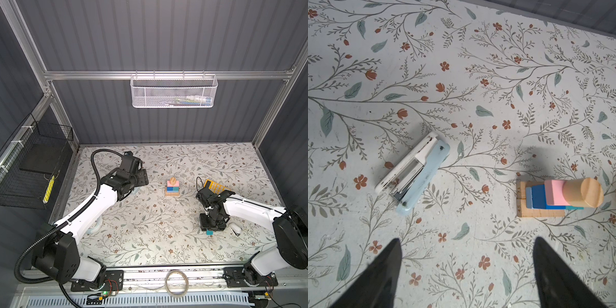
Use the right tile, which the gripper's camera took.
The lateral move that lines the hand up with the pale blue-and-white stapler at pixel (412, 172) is 6.7 centimeters to the left.
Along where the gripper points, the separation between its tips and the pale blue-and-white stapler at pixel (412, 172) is 13.7 centimeters.
